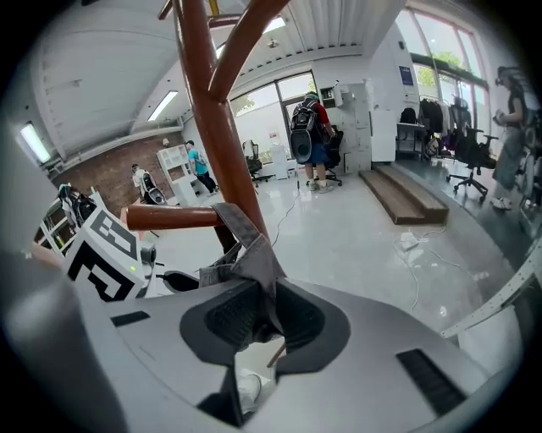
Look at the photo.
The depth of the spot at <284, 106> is 8.1 ft.
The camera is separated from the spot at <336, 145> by 6.1 ft.
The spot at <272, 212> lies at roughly 5.8 ft from the camera.
